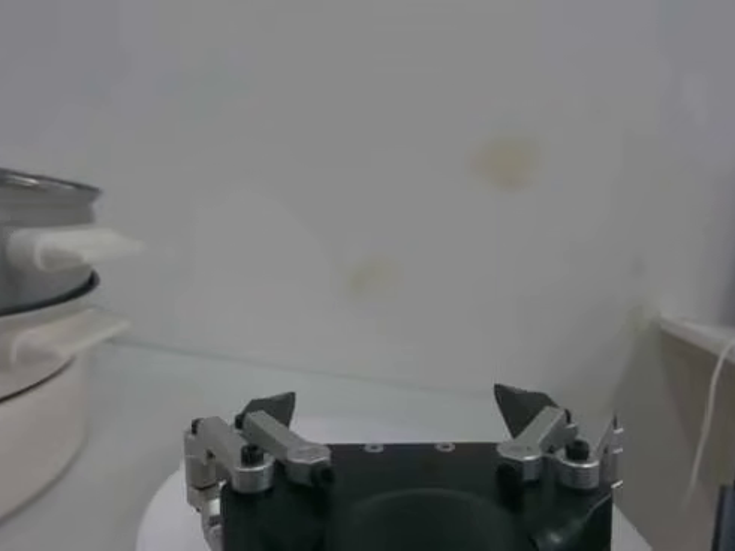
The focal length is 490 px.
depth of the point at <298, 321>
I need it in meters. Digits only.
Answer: 0.662
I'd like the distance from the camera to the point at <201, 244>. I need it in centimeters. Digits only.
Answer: 64.6
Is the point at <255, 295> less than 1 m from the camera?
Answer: yep
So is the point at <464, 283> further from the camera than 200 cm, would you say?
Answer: nope
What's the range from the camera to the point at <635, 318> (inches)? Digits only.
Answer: 26.4
